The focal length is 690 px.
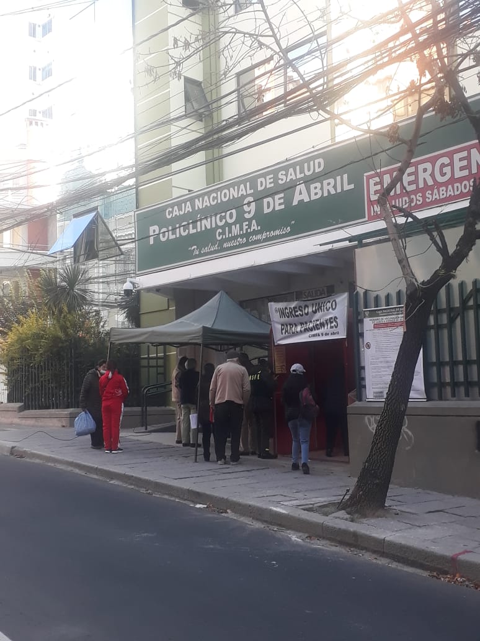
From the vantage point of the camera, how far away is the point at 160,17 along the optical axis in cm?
1791

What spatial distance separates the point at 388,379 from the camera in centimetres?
935

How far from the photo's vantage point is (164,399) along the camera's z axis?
1834cm

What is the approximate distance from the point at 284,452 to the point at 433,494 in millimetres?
3915

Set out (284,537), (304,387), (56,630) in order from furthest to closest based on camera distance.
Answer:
(304,387) > (284,537) > (56,630)

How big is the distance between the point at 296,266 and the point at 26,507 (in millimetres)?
7582

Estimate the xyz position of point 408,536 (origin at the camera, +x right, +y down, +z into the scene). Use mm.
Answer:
(1605, 2054, 6617)

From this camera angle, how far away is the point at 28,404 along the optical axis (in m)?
18.6

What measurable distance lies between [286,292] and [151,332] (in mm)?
3874

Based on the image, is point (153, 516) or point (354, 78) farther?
point (354, 78)

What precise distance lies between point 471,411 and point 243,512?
117 inches

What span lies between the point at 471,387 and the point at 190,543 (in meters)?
4.05

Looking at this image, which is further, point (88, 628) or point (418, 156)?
point (418, 156)

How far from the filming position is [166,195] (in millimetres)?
17406

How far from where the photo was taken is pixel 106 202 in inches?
1036

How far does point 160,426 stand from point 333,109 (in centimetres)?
870

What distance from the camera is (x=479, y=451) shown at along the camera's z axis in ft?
27.0

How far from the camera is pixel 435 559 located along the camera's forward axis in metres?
6.09

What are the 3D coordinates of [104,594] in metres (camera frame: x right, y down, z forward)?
(-0.99, 2.00, 5.08)

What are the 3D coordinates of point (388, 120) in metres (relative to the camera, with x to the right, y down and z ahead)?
(2.88, -3.86, 13.45)

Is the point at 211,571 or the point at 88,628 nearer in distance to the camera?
the point at 88,628

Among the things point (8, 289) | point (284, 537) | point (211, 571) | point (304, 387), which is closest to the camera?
point (211, 571)

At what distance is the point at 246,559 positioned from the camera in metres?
6.24
